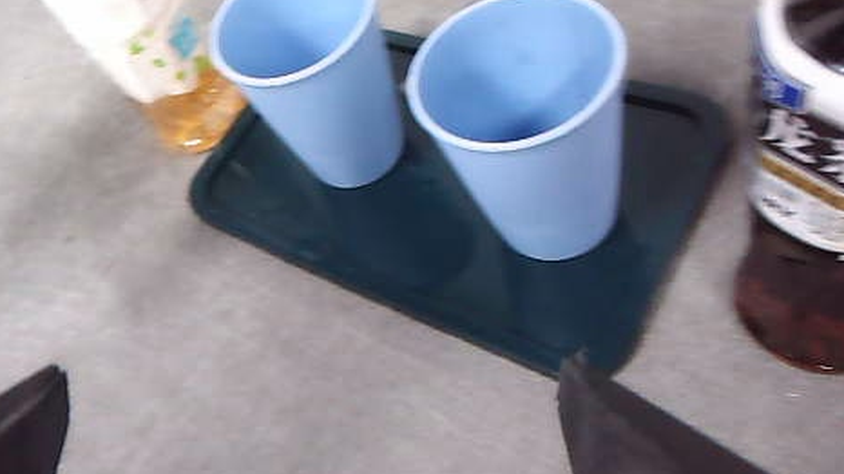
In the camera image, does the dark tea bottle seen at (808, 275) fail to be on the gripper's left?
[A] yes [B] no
A

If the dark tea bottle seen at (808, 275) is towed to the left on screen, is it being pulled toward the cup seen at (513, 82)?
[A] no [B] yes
B

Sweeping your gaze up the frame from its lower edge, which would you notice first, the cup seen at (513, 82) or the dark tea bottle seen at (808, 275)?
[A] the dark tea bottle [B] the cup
A

